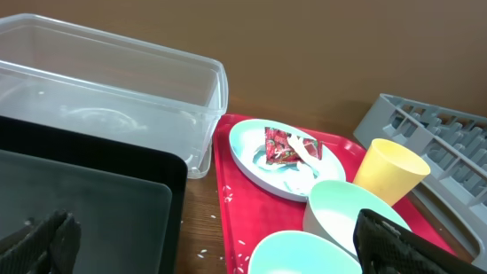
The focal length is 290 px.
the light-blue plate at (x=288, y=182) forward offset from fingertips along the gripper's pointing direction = 25 centimetres
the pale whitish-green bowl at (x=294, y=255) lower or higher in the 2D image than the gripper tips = lower
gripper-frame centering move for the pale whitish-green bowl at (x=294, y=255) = 7 centimetres right, then 16 centimetres down
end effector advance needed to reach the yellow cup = 23 centimetres
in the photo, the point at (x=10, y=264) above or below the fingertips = below
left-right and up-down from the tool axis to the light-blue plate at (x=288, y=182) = 10 centimetres right, then 18 centimetres down
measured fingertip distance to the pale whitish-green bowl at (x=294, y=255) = 21 centimetres
